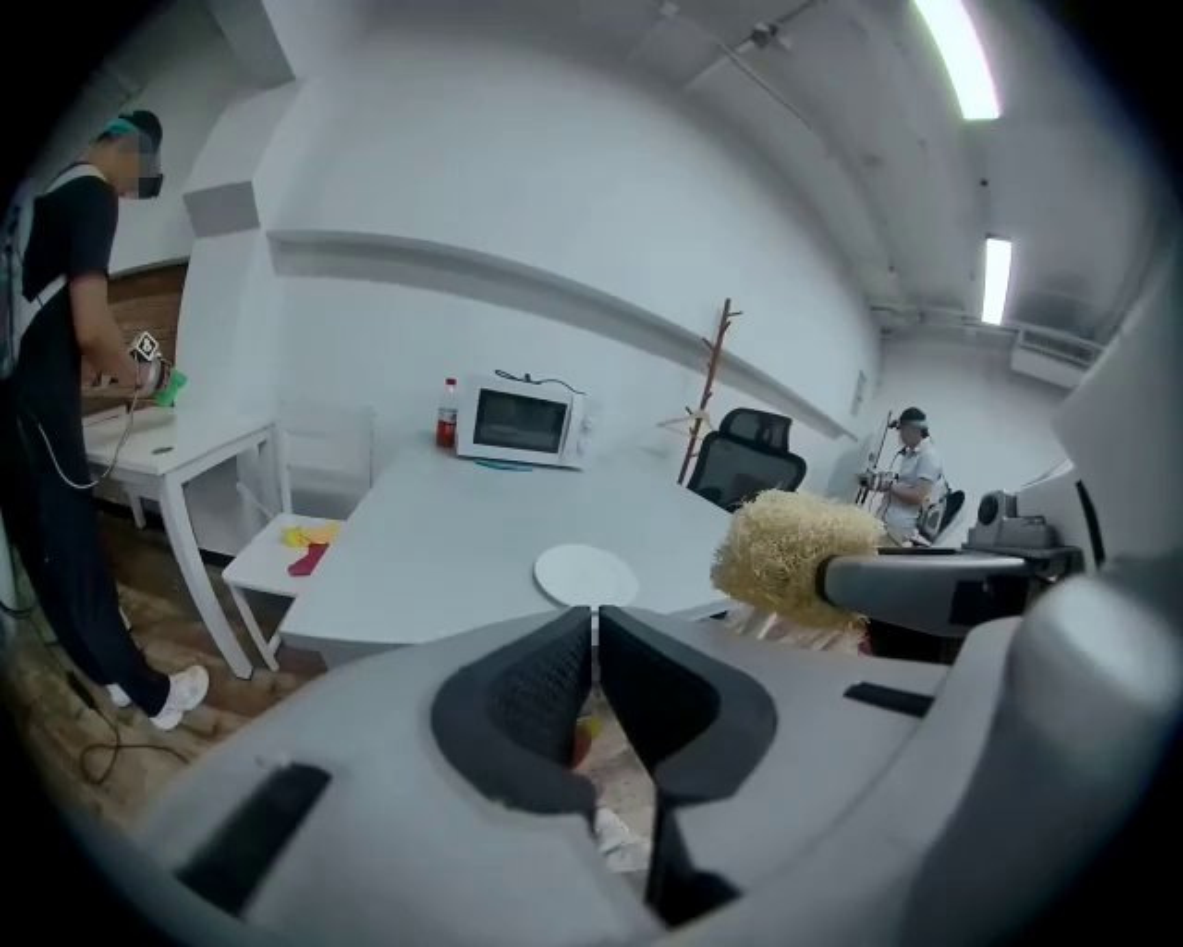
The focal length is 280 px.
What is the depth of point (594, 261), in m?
1.049
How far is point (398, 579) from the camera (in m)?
0.290
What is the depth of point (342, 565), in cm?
27.4
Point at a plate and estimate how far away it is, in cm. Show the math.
Position in the image: (585, 574)
Edge pixels: (532, 568), (638, 585)
Apparent size = sqrt((638 - 532)^2 + (585 - 568)^2) = 107 px
Real size: about 15.9 cm
Distance = focal length * real size / apparent size = 280 * 15.9 / 107 = 41.6 cm
